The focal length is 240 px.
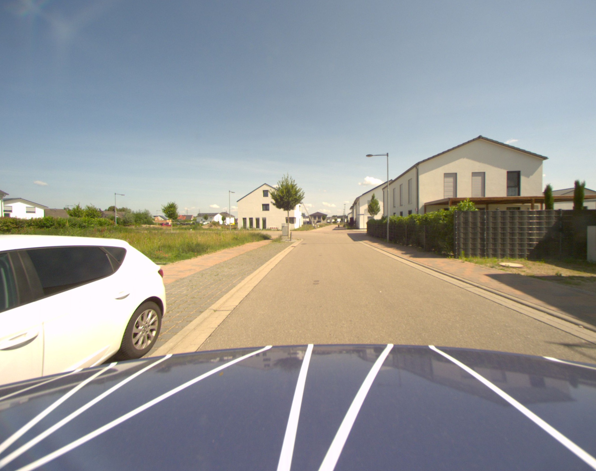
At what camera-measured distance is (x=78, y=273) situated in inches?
95.0

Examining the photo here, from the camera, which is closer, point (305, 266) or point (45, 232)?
point (305, 266)

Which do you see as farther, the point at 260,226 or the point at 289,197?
the point at 260,226

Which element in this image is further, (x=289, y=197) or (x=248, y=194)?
(x=248, y=194)

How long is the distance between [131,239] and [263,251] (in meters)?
14.2

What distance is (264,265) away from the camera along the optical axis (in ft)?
31.9

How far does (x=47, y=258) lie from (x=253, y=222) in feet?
181

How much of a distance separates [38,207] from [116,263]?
82.3 metres

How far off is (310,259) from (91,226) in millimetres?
36382

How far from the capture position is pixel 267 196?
48340 millimetres

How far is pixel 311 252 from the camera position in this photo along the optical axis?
14.0 m

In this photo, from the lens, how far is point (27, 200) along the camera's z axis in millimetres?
56975

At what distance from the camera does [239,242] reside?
61.0 ft

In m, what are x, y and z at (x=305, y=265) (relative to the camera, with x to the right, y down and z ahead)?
(0.25, 1.21, 9.68)

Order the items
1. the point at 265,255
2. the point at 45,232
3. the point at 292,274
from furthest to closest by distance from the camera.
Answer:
the point at 45,232 → the point at 265,255 → the point at 292,274

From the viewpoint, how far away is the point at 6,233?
25653 mm

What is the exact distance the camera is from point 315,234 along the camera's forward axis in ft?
113

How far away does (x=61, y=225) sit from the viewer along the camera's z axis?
99.0 ft

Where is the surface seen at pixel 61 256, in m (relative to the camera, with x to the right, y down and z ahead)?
(-2.36, 0.21, 2.48)

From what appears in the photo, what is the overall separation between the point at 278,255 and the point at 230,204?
78.4ft

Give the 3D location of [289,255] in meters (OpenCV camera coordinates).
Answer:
(-0.52, 1.08, 12.83)

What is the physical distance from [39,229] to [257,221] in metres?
29.6

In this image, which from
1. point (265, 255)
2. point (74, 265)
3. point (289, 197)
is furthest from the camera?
point (289, 197)
